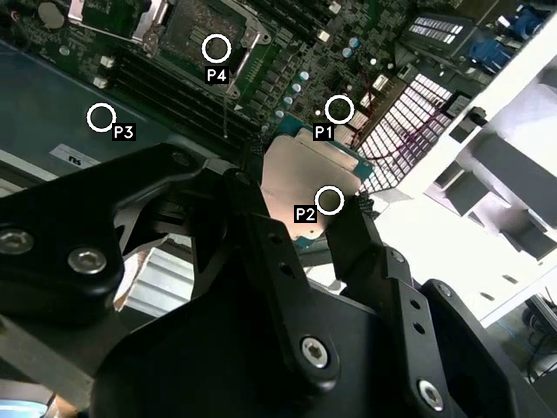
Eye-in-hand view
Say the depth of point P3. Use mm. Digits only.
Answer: 323
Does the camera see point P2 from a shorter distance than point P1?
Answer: yes
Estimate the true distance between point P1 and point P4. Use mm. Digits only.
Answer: 124
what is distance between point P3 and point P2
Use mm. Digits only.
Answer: 269
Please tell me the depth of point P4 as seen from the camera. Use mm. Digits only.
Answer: 298
